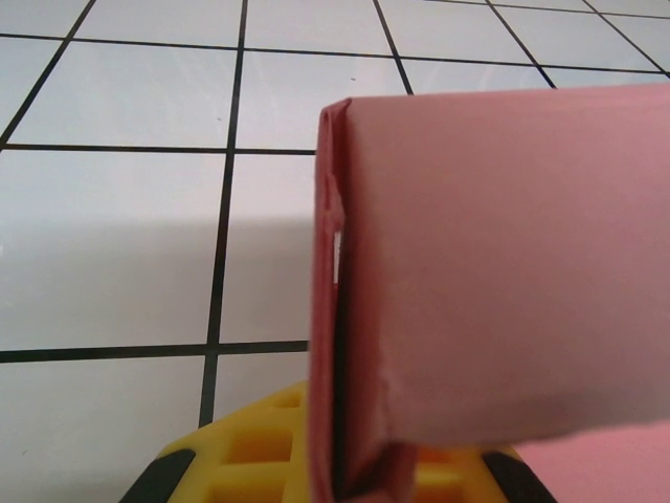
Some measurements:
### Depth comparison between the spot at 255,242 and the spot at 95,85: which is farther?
The spot at 95,85.

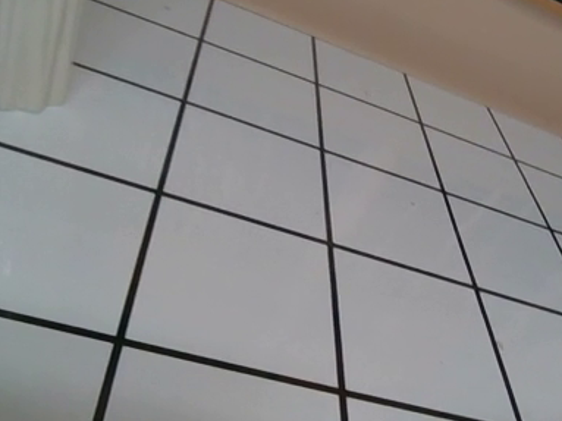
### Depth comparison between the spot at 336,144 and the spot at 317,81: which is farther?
The spot at 317,81.

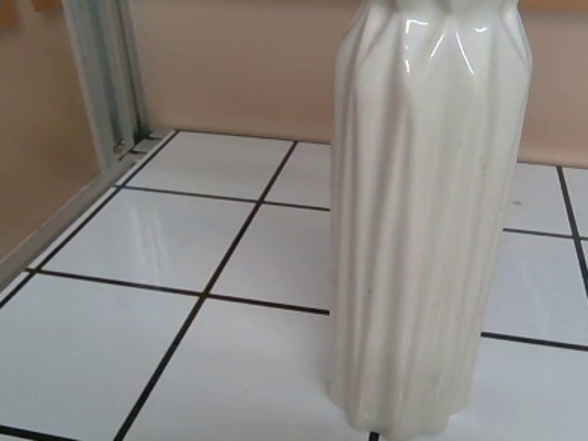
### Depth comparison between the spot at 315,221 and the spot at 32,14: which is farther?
The spot at 32,14.

